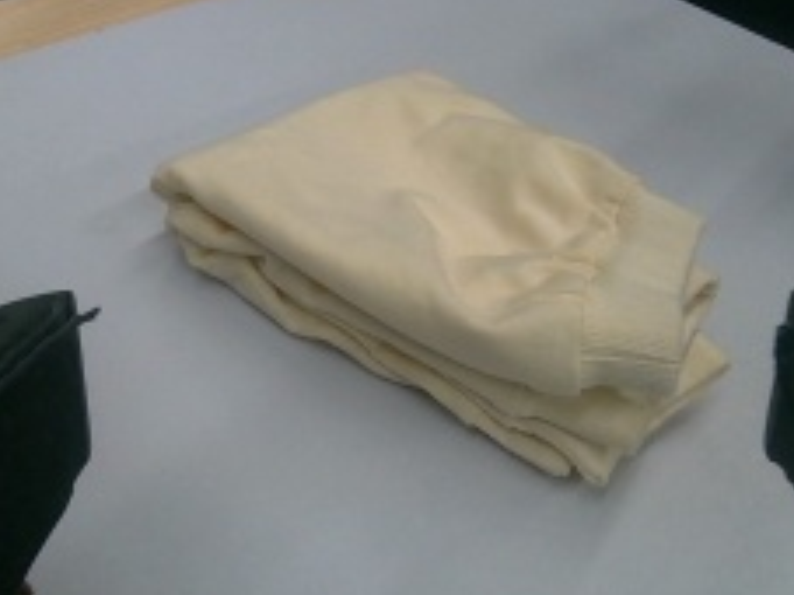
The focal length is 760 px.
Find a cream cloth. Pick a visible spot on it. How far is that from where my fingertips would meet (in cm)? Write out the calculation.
Where the fingertips would meet: at (408, 327), depth ≈ 11.4 cm
Cream cloth: at (442, 239), depth ≈ 28.5 cm
Forward = object depth − fingertip depth = 28.5 − 11.4 = 17.1 cm
Right of the fingertips ≈ 2.7 cm
Down from the fingertips ≈ -2.2 cm
Straight-line distance = √(forward² + right² + down²) = √(17.1² + 2.7² + (-2.2)²) = 17.5 cm
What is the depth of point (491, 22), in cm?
50.1
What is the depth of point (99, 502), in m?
0.229
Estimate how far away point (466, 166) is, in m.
0.321
